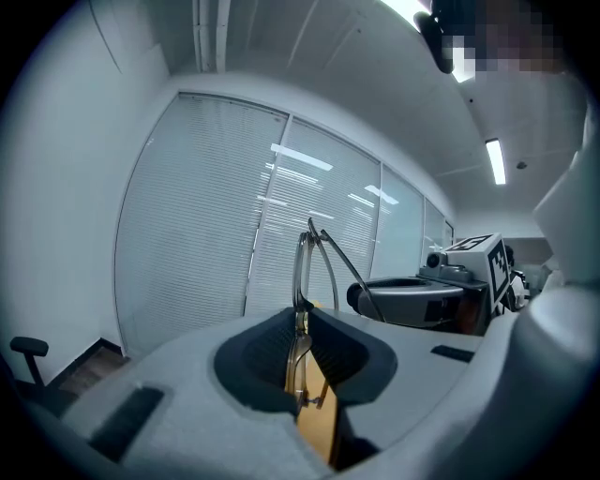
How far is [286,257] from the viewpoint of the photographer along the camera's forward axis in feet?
3.326

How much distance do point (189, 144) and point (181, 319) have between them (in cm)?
126.6

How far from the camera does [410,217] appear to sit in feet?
5.121

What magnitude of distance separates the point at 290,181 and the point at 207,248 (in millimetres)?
758

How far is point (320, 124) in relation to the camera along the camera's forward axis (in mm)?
1094

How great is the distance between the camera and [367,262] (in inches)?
50.40

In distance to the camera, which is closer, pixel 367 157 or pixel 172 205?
pixel 172 205

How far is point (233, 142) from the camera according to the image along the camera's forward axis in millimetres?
878

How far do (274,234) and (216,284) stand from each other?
1.745 ft

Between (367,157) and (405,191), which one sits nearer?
(367,157)

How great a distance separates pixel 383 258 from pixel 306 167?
1180mm

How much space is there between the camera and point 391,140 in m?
1.467

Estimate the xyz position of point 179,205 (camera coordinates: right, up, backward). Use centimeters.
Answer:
(-80.5, 22.3, -76.4)

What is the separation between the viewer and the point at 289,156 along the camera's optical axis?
3.354 feet

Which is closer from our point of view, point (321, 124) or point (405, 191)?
point (321, 124)

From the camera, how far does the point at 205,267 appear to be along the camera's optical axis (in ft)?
2.728

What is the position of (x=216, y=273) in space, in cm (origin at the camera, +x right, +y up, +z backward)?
(-56.5, -23.1, -85.6)

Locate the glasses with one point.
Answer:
(301, 273)
